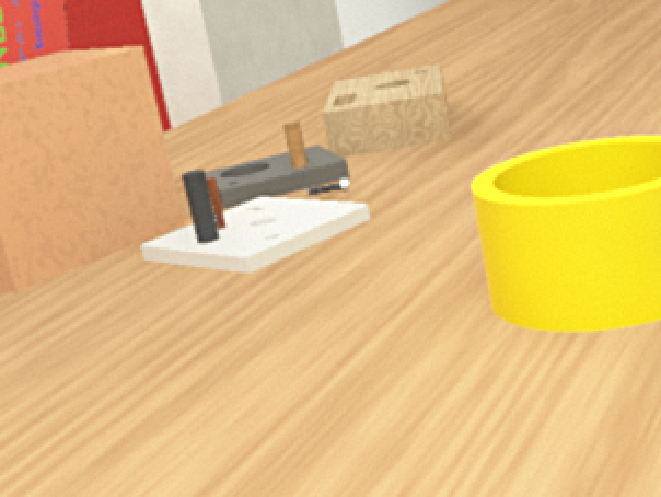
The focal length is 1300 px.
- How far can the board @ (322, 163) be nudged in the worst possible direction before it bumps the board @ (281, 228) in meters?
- 0.027 m
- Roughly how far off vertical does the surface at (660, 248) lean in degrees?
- 0°
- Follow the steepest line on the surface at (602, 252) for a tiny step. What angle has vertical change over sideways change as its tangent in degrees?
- 90°
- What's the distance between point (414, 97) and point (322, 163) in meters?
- 0.085 m
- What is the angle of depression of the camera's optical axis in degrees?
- 16°
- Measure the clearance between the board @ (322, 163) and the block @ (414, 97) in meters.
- 0.007 m
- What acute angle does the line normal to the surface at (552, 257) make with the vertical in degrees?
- 90°
